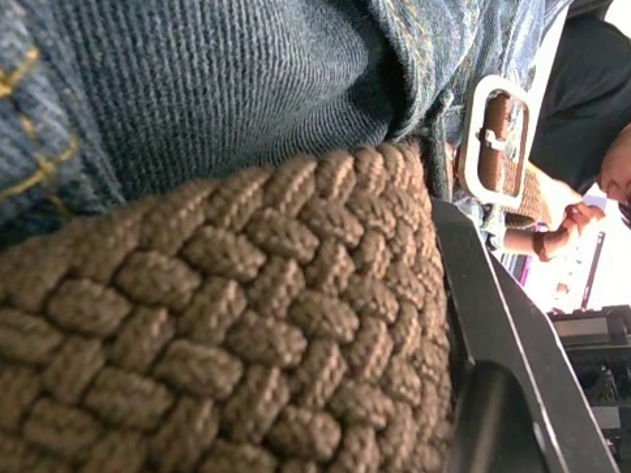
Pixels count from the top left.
> What depth does the camera see the point at <241, 50> at?
Roughly 67 millimetres.
> how far away is the point at <137, 151> from the camera in this shot
Roughly 69 millimetres.
> How far away does the point at <523, 313> sit from the point where this was shot?
Roughly 66 millimetres.
> Next, the distance between the point at <412, 176> and the point at <523, 313>.
Roughly 23 millimetres.
